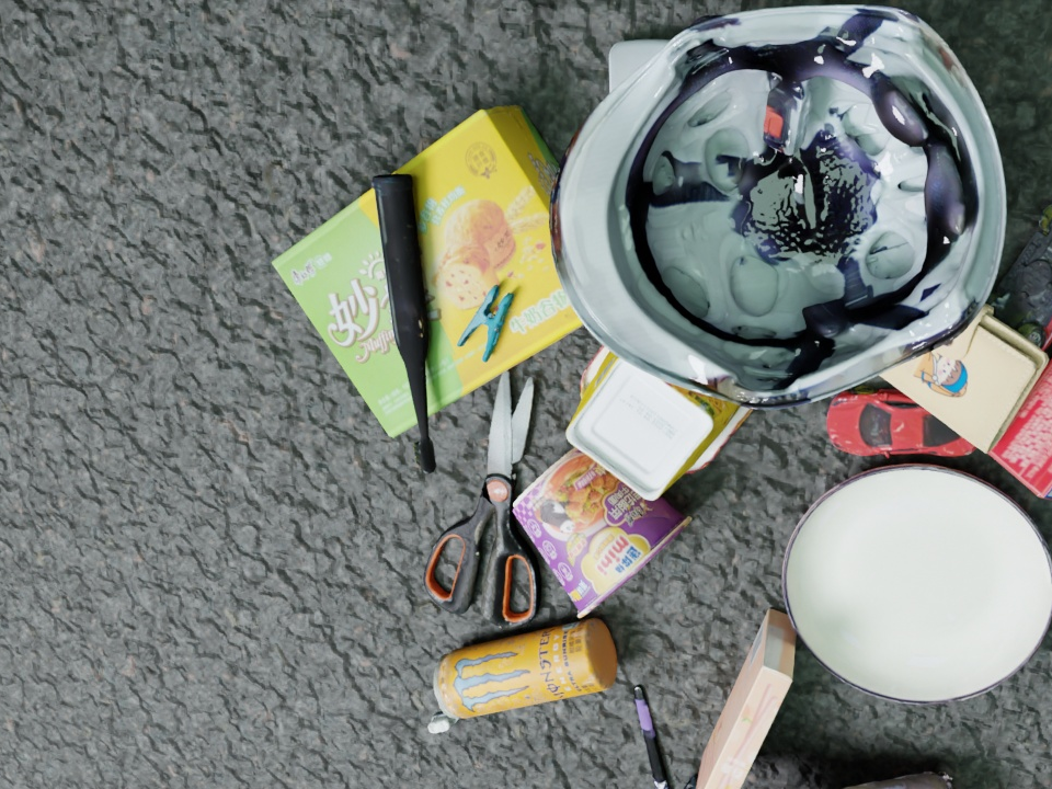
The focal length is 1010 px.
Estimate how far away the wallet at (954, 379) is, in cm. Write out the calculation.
Edges: (884, 371), (989, 450)
Actual span ≈ 8.7 cm
Span in the image = √((989 − 884)² + (450 − 371)²) = 131 px
Distance = focal length × actual span ÷ span in the image = 1010 × 8.7 ÷ 131 = 67.1 cm
